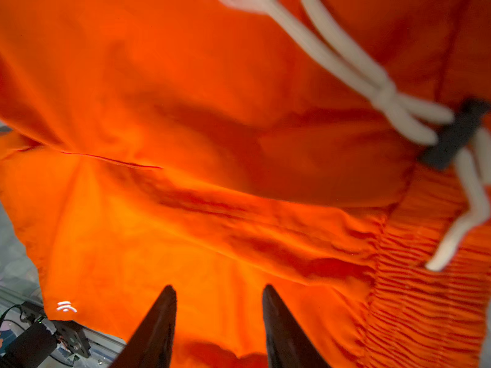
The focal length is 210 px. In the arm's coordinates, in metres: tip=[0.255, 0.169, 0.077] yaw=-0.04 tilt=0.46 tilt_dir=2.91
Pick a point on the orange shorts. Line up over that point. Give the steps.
Orange shorts: pixel (163, 127)
Spot straight below the gripper: (250, 224)
Error right in the image ≈ -0.057 m
Error up in the image ≈ 0.062 m
Image right, in the arm's axes = (cos(yaw), sin(yaw)) = (cos(-0.04), sin(-0.04)) = (0.999, -0.040)
Image up, in the arm's axes = (-sin(yaw), cos(yaw)) = (0.040, 0.999)
Move = error right × image right + error up × image up = -0.057 × (0.999, -0.040) + 0.062 × (0.040, 0.999) = (-0.054, 0.064) m
Target = tip + move = (0.255, 0.169) + (-0.054, 0.064) = (0.201, 0.233) m
Length of the move = √((-0.054)² + 0.064²) = 0.084 m
Lined up before moving (within 0.02 m)? 0.084 ≥ 0.02, so no
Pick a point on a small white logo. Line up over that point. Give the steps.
Small white logo: pixel (66, 306)
Spot straight below the gripper: (250, 224)
Error right in the image ≈ -0.273 m
Error up in the image ≈ -0.208 m
Image right, in the arm's axes = (cos(yaw), sin(yaw)) = (cos(-0.04), sin(-0.04)) = (0.999, -0.040)
Image up, in the arm's axes = (-sin(yaw), cos(yaw)) = (0.040, 0.999)
Move = error right × image right + error up × image up = -0.273 × (0.999, -0.040) + (-0.208) × (0.040, 0.999) = (-0.281, -0.197) m
Target = tip + move = (0.255, 0.169) + (-0.281, -0.197) = (-0.026, -0.028) m
Length of the move = √((-0.281)² + (-0.197)²) = 0.343 m
Lined up before moving (within 0.02 m)? 0.343 ≥ 0.02, so no
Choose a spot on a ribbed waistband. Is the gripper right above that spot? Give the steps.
Ribbed waistband: pixel (418, 287)
Spot straight below the gripper: (250, 224)
Error right in the image ≈ 0.093 m
Error up in the image ≈ -0.009 m
Image right, in the arm's axes = (cos(yaw), sin(yaw)) = (cos(-0.04), sin(-0.04)) = (0.999, -0.040)
Image up, in the arm's axes = (-sin(yaw), cos(yaw)) = (0.040, 0.999)
Move = error right × image right + error up × image up = 0.093 × (0.999, -0.040) + (-0.009) × (0.040, 0.999) = (0.093, -0.013) m
Target = tip + move = (0.255, 0.169) + (0.093, -0.013) = (0.348, 0.156) m
Length of the move = √(0.093² + (-0.013)²) = 0.094 m
Lined up (within 0.02 m)? 0.094 ≥ 0.02, so no
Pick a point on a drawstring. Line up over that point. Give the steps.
Drawstring: pixel (354, 73)
Spot straight below the gripper: (250, 224)
Error right in the image ≈ 0.042 m
Error up in the image ≈ 0.089 m
Image right, in the arm's axes = (cos(yaw), sin(yaw)) = (cos(-0.04), sin(-0.04)) = (0.999, -0.040)
Image up, in the arm's axes = (-sin(yaw), cos(yaw)) = (0.040, 0.999)
Move = error right × image right + error up × image up = 0.042 × (0.999, -0.040) + 0.089 × (0.040, 0.999) = (0.046, 0.087) m
Target = tip + move = (0.255, 0.169) + (0.046, 0.087) = (0.301, 0.256) m
Length of the move = √(0.046² + 0.087²) = 0.098 m
Lined up before moving (within 0.02 m)? 0.098 ≥ 0.02, so no
